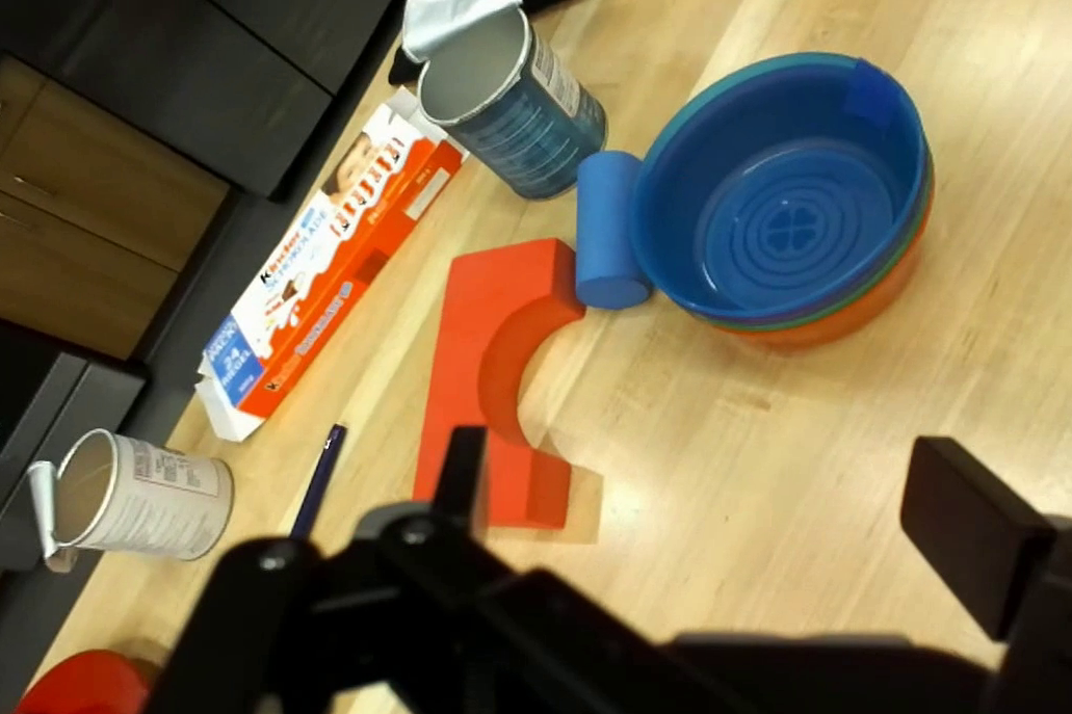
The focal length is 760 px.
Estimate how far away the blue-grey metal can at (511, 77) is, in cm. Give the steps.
Actual size ≈ 7.2 cm
Endpoints: (444, 131), (549, 48)
Size in the image = sqrt((549 - 444)^2 + (131 - 48)^2) = 134 px
Distance = focal length * actual size / size in the image = 760 * 7.2 / 134 = 40.8 cm
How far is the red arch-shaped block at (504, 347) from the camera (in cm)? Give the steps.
Actual size ≈ 15.8 cm
Endpoints: (488, 522), (514, 244)
Size in the image = sqrt((514 - 488)^2 + (522 - 244)^2) = 279 px
Distance = focal length * actual size / size in the image = 760 * 15.8 / 279 = 43.0 cm
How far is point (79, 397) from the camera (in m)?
2.576
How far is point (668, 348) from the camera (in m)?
0.401
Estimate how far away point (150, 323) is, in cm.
271.5
